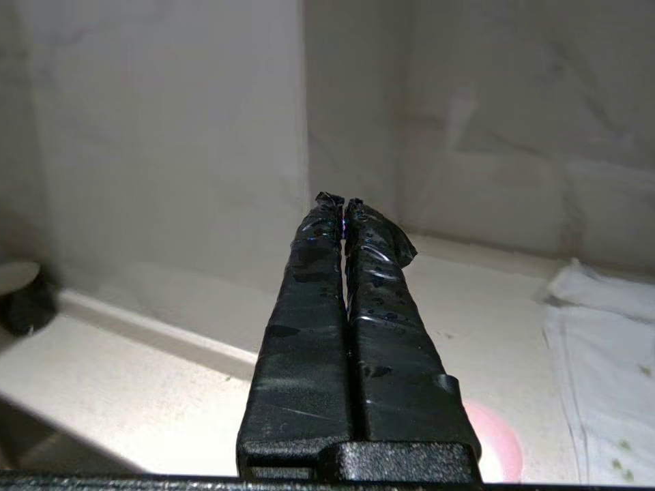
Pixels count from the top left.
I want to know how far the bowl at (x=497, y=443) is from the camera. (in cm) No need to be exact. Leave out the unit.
52
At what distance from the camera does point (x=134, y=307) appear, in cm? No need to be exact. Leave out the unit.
65
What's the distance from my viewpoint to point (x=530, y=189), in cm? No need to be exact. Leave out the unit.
77
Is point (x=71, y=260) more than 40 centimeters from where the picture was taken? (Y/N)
Y
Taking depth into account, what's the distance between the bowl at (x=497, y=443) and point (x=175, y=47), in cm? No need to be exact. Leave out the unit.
55
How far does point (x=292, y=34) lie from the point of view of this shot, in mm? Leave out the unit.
367
